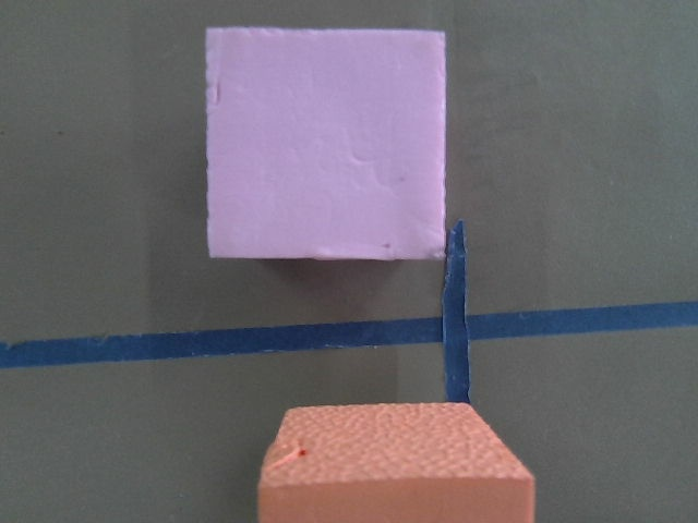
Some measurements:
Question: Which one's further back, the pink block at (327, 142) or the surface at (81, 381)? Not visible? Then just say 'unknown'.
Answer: The surface at (81, 381).

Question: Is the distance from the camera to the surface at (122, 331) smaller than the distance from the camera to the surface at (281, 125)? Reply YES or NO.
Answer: NO.

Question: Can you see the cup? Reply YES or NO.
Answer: NO.

